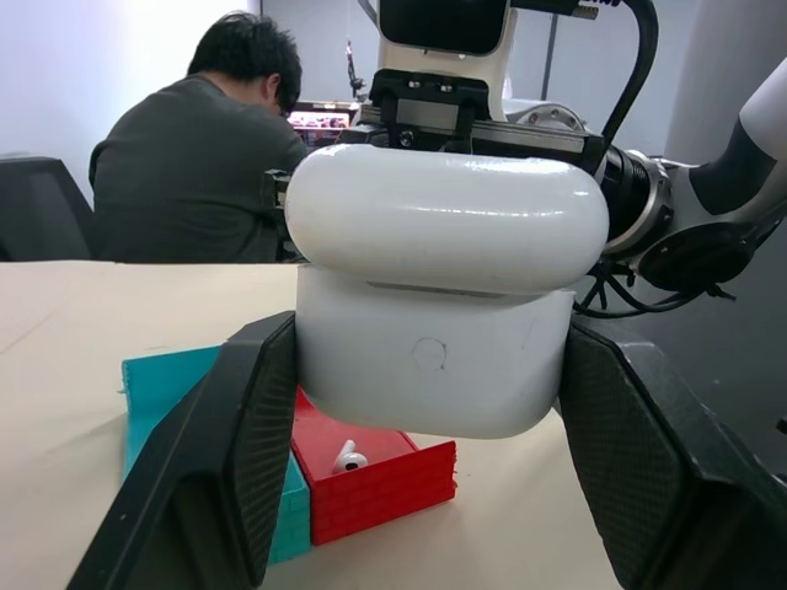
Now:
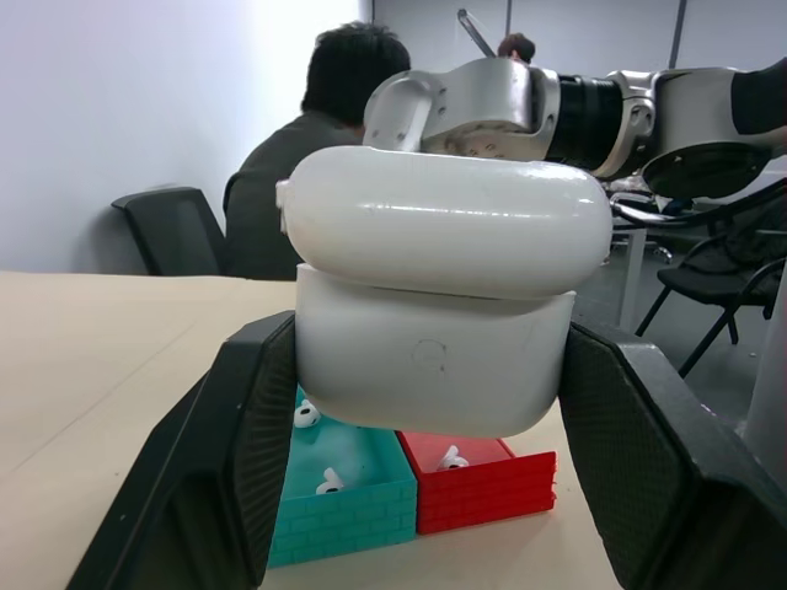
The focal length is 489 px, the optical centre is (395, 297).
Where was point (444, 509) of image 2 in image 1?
[341, 514]
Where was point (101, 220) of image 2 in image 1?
out of view
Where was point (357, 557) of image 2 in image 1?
hidden
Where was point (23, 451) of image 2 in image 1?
out of view
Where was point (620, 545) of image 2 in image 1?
on the gripper
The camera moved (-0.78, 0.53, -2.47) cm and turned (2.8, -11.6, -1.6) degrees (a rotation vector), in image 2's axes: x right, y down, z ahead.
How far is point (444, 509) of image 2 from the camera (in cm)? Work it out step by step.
Same point in image 1: (341, 514)
Lens distortion: small
Without the rotation = (341, 514) rotated by (-2.8, 11.6, 1.6) degrees = (434, 542)
Parallax in y = 542 - 509 = 33 px
Pixels from centre = 542 - 297 = 245 px
Depth = (focal length * move down - pixels from centre * move ahead) / parallax = (489 * 0.53 - 245 * (-2.47)) / 33 = (259.17 - (-605.15)) / 33 = 864.32 / 33 = 26.2 cm
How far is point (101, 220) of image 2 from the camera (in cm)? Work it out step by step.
Same point in image 1: out of view, so can't triangulate
Depth by eye ~ 96.0 cm
